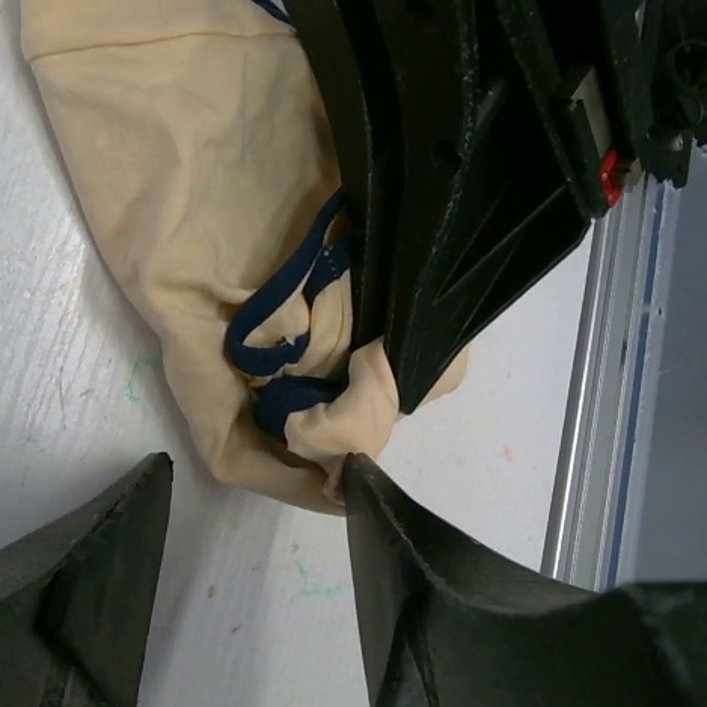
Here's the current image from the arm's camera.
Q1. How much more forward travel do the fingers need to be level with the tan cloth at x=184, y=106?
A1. Roughly 6.0 cm ahead of the tips.

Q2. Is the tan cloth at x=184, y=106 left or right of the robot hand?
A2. Should be left.

